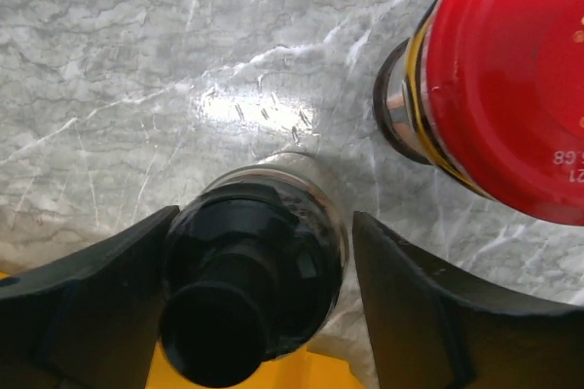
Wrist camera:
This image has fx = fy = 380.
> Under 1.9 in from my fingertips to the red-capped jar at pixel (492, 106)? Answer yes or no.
No
